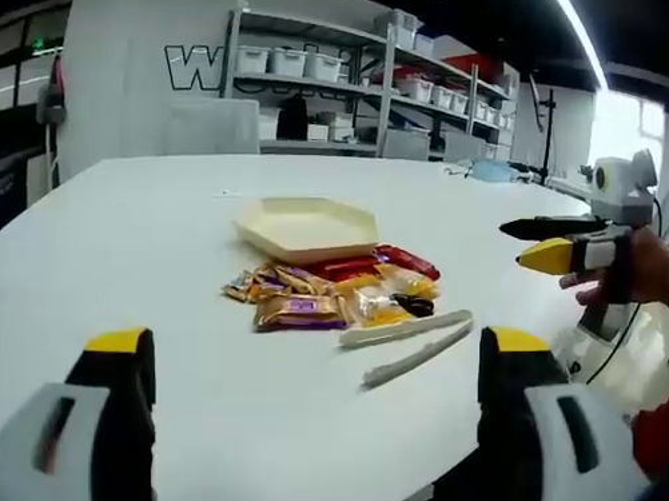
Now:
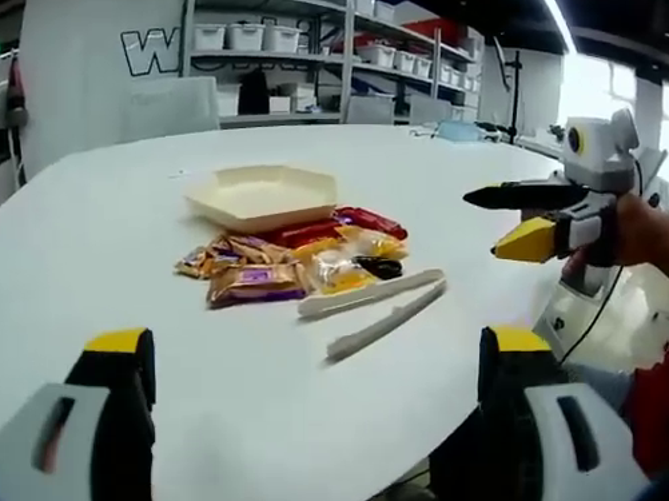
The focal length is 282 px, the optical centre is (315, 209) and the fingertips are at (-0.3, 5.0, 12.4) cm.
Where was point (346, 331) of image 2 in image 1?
[382, 362]
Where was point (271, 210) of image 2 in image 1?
[317, 244]
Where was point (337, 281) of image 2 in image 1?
[375, 315]
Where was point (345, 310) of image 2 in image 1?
[380, 343]
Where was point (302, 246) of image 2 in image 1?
[344, 280]
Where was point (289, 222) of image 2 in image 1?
[332, 256]
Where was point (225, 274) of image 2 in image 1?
[271, 301]
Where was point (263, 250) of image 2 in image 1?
[308, 281]
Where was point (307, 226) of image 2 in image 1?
[348, 261]
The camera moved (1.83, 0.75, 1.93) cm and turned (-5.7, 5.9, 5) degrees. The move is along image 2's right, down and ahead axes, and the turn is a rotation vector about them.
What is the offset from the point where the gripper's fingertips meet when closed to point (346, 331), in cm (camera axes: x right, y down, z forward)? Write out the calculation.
In image 1: (382, 362)
Lens distortion: too large to triangulate
Depth ~ 19.5 cm
Right of the camera ~ 2.4 cm
Down from the camera ~ 9.1 cm
Offset = (right, down, depth) - fingertips = (2.4, 9.1, 19.5) - (-0.3, 5.0, 12.4) = (2.7, 4.1, 7.1) cm
If I closed now, would that point be between the fingertips? no
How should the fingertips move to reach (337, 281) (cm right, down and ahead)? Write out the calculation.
In image 1: (375, 315)
Lens distortion: too large to triangulate
Depth ~ 24.0 cm
Right of the camera ~ 1.9 cm
Down from the camera ~ 6.3 cm
Offset = (right, down, depth) - fingertips = (1.9, 6.3, 24.0) - (-0.3, 5.0, 12.4) = (2.2, 1.3, 11.6) cm
If I closed now, would that point be between the fingertips? no
